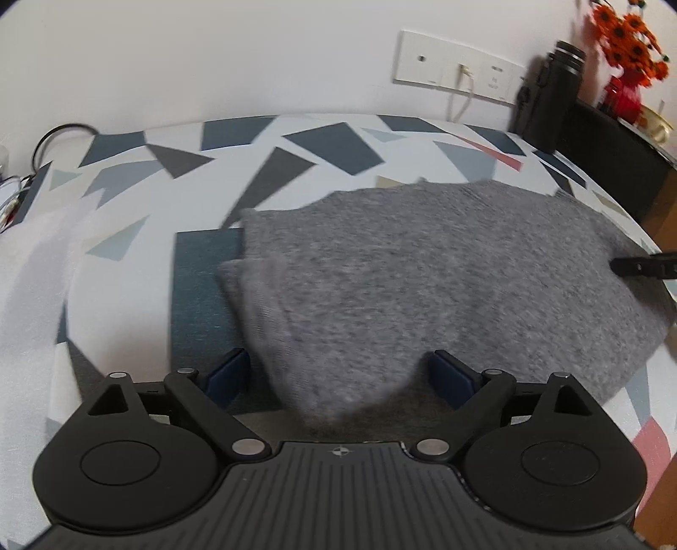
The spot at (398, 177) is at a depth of 0.315 metres.
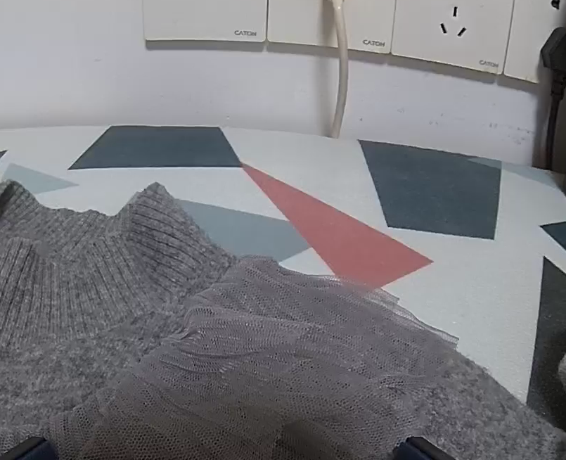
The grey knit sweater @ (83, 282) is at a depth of 0.206 metres.
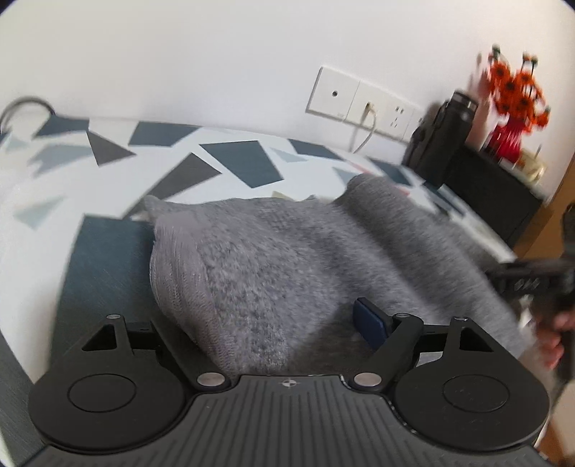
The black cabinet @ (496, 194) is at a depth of 0.498 metres.
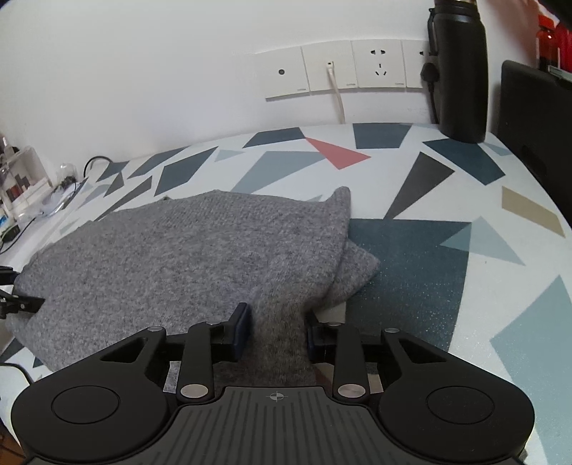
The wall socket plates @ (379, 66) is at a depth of 0.344 metres.
